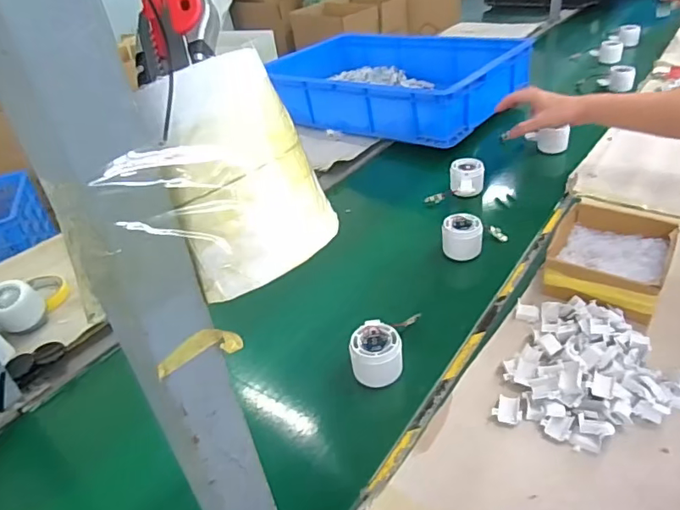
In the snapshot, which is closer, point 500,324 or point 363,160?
point 500,324

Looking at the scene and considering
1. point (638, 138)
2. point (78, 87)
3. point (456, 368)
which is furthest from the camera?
point (638, 138)

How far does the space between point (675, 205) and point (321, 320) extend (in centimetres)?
58.9

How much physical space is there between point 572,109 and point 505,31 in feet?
3.686

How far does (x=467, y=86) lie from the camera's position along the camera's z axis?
104.9 centimetres

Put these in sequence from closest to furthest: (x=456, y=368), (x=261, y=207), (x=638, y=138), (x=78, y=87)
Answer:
(x=78, y=87) → (x=261, y=207) → (x=456, y=368) → (x=638, y=138)

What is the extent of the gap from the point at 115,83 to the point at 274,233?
7.8 centimetres

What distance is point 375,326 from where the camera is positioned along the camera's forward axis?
2.008ft

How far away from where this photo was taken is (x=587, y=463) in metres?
0.475

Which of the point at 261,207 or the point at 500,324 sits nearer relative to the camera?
the point at 261,207

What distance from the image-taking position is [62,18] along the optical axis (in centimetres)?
15.6

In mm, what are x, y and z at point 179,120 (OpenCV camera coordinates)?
(-60, -50, 199)

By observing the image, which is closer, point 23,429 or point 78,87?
point 78,87

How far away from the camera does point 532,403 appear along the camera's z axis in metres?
0.525

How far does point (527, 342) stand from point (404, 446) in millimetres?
194

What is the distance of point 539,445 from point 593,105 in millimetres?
647

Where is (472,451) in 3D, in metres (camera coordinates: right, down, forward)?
(0.129, 0.190, 0.496)

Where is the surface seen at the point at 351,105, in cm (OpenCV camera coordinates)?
(2.7, -32.9, 114.8)

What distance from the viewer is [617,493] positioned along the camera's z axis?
1.480 ft

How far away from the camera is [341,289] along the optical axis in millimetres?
752

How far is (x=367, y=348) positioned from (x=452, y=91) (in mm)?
638

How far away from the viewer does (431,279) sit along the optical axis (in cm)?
76.5

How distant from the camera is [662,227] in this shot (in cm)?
68.8
